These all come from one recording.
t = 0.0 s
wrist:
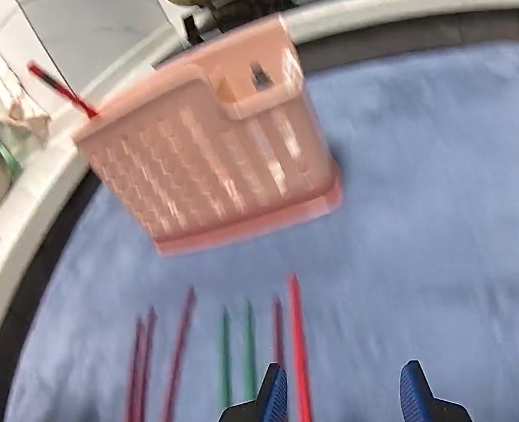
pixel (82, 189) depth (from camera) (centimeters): 62.4
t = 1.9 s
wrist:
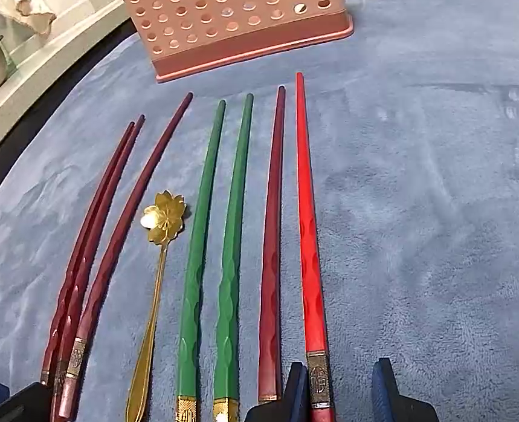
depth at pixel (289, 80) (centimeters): 25.6
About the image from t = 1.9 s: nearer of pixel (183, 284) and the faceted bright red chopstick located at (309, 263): faceted bright red chopstick located at (309, 263)
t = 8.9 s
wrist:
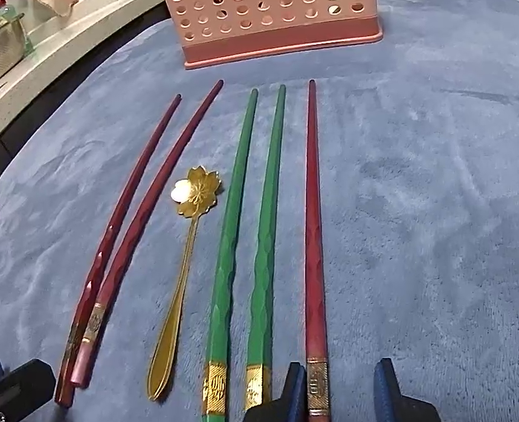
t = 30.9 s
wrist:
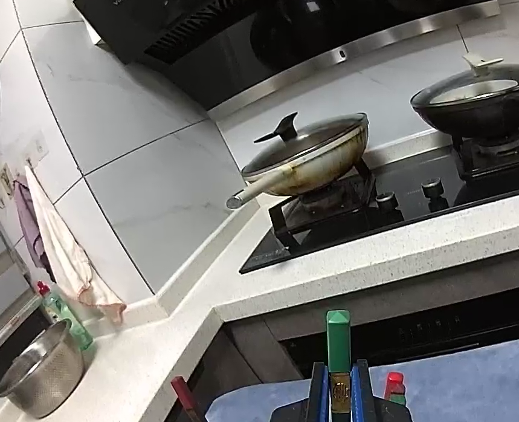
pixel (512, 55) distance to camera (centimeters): 79.9
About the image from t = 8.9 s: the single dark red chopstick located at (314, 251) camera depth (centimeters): 15.0
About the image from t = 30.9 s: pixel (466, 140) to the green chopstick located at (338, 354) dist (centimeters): 75.1
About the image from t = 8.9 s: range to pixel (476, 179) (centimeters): 15.4
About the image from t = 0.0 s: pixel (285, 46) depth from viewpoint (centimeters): 26.5
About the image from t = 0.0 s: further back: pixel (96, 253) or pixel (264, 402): pixel (96, 253)
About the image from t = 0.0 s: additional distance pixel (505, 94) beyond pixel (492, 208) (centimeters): 8.7
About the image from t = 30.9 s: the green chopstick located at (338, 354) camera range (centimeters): 11.0
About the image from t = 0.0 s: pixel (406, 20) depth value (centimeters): 57.2
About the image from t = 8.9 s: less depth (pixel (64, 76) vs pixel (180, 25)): pixel (180, 25)
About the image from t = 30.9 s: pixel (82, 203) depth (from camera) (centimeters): 74.8
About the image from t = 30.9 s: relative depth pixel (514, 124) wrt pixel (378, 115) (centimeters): -41.8
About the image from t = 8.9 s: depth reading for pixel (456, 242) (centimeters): 13.4
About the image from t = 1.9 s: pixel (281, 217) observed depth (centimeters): 16.9
